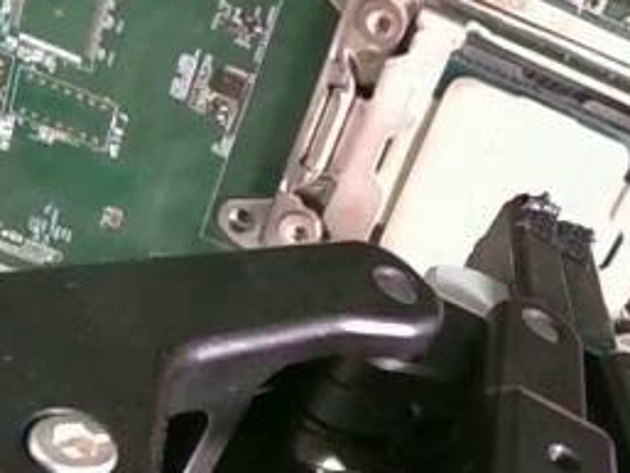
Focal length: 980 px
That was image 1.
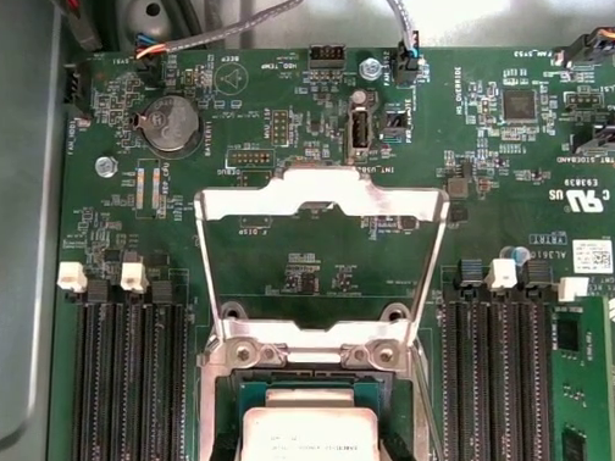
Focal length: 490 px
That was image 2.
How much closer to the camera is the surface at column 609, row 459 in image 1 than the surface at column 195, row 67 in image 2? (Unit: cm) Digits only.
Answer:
8.2
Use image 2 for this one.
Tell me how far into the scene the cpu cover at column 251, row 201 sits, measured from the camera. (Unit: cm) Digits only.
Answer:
11.6
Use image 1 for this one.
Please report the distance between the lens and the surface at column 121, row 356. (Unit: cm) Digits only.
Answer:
8.6
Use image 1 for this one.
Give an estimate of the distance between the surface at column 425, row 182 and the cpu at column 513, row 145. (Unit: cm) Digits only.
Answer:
1.9
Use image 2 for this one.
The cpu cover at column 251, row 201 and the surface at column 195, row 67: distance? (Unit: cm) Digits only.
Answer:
8.5
